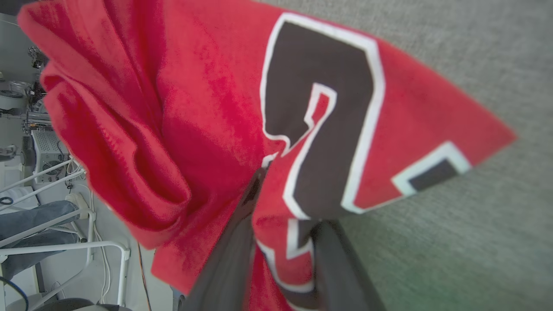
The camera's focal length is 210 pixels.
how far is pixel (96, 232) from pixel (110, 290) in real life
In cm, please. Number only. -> 32.1
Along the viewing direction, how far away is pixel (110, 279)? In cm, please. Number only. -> 110.0
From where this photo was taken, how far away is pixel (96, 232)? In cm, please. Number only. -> 117.7
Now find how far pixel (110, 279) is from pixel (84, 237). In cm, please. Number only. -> 30.5
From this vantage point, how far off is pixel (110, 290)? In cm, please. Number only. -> 109.7
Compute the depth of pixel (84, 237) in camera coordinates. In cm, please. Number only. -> 118.9
